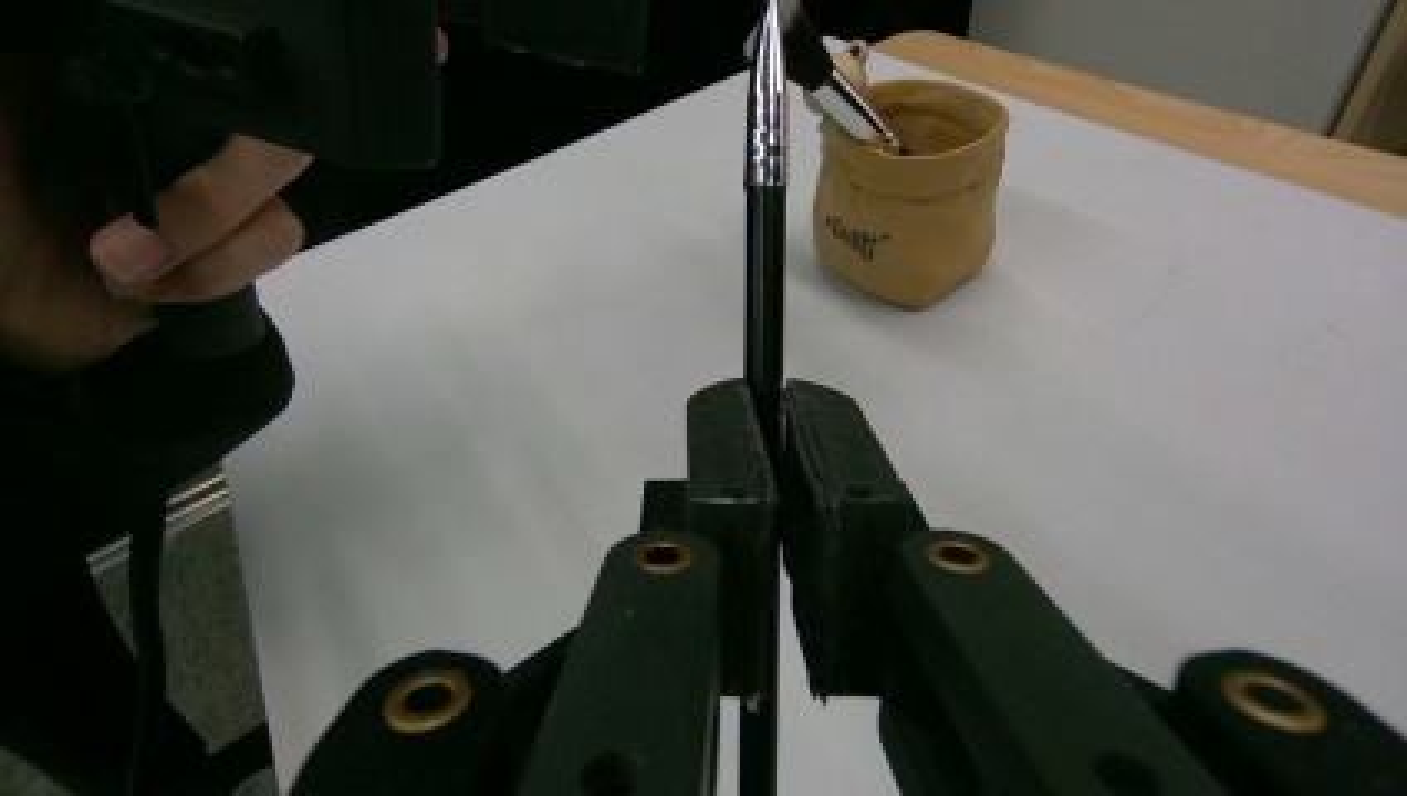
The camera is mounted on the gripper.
**200 mm of clearance, enough for the tan pouch? Reply YES or NO.**
YES

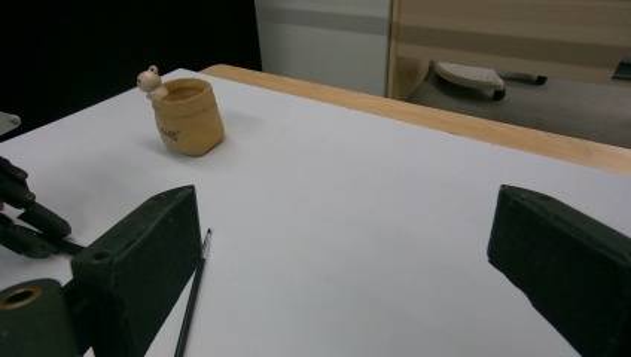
**200 mm of clearance, enough for the tan cup? Reply YES or NO.**
YES

